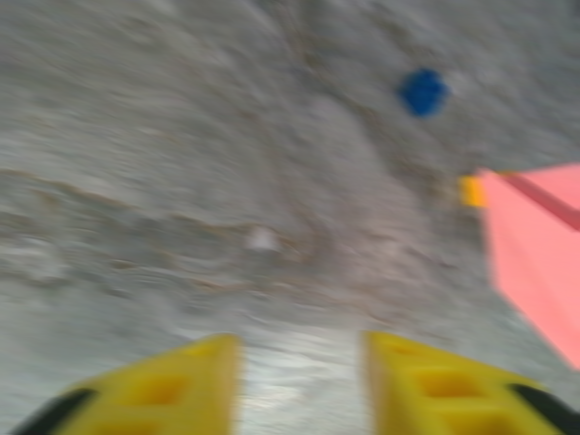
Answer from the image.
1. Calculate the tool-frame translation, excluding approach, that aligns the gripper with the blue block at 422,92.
11.4 cm to the right, 3.6 cm up
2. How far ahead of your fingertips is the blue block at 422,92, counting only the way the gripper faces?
27.6 cm
